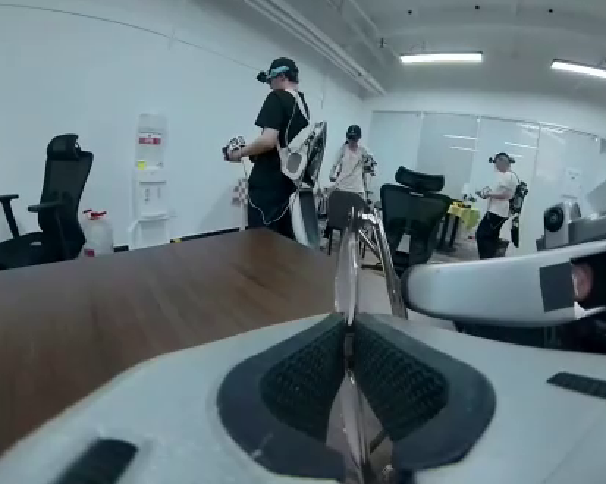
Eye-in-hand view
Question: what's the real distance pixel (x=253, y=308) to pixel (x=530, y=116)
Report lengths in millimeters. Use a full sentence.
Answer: The distance of pixel (x=253, y=308) from pixel (x=530, y=116) is about 4592 millimeters.

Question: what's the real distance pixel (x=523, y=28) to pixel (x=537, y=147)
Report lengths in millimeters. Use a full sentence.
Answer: The distance of pixel (x=523, y=28) from pixel (x=537, y=147) is about 1907 millimeters.

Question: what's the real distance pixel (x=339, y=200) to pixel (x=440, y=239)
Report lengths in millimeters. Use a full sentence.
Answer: The distance of pixel (x=339, y=200) from pixel (x=440, y=239) is about 2091 millimeters.

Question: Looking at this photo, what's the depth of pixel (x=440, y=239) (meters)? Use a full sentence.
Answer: In camera coordinates, pixel (x=440, y=239) has a depth of 3.047 meters.

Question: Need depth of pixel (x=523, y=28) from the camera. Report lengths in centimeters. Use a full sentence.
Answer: Pixel (x=523, y=28) lies at roughly 116.9 centimeters from the camera.

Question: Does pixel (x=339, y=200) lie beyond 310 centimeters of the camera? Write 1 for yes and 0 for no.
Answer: 0

